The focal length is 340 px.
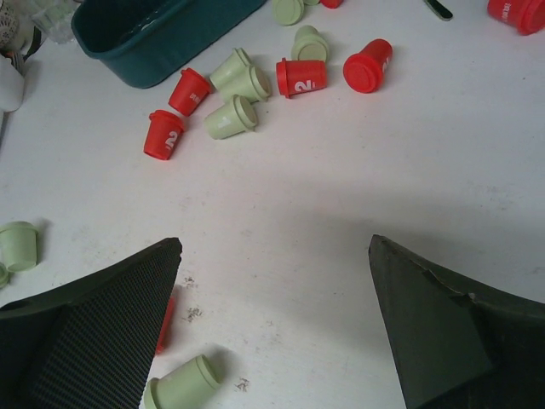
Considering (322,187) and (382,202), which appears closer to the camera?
(382,202)

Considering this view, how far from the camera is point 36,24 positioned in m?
0.508

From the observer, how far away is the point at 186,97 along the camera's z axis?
344 mm

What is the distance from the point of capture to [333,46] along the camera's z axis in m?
0.339

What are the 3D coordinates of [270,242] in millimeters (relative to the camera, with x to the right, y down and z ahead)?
(-4, 28, 266)

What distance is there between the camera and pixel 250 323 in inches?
9.59

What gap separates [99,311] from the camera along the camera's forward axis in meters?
0.085

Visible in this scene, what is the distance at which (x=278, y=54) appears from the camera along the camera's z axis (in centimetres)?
36.0

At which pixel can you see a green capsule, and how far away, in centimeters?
(180, 388), 21.2 centimeters

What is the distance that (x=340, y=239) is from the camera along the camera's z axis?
0.819ft

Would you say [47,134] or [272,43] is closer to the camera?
[272,43]

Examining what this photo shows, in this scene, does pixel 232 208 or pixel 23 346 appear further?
pixel 232 208

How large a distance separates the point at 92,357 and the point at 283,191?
0.700 feet

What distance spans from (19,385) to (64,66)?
1.874 feet

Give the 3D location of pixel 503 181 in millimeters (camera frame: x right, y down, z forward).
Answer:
(159, -18, 230)

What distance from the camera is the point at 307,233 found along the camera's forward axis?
26.0 cm

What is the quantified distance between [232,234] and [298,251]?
0.197ft

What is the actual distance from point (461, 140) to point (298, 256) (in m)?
0.152
